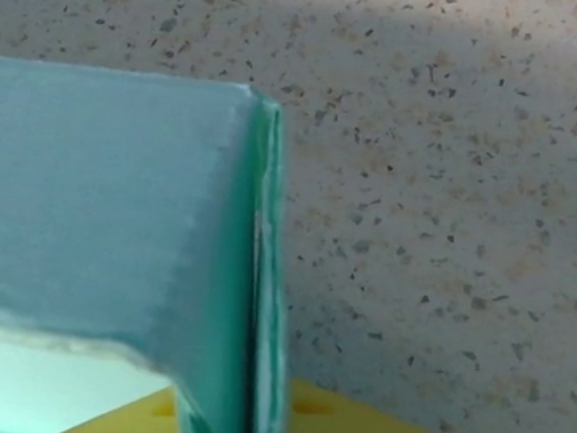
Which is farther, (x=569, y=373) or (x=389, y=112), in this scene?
(x=389, y=112)

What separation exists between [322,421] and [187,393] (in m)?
0.026

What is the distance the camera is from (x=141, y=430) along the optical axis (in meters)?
0.074

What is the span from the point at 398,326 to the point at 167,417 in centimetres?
8.2

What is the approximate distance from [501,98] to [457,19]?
0.081 ft

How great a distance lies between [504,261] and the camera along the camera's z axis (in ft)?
0.488

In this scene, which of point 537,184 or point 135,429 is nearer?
point 135,429

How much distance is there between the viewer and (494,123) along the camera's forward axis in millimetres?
157

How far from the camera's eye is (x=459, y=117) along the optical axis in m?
0.159

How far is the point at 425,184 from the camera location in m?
0.156

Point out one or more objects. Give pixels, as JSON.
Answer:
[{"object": "doubled teal wall", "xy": [261, 267]}]

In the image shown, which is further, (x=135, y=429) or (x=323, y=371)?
(x=323, y=371)

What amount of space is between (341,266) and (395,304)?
0.60 inches

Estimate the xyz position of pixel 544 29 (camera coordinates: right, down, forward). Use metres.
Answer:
(0.064, -0.047, 0.161)

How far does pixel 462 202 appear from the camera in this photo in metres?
0.154

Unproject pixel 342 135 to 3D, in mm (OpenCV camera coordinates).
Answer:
(14, -21, 162)

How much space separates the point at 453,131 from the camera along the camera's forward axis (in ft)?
0.519

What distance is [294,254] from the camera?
15.6cm
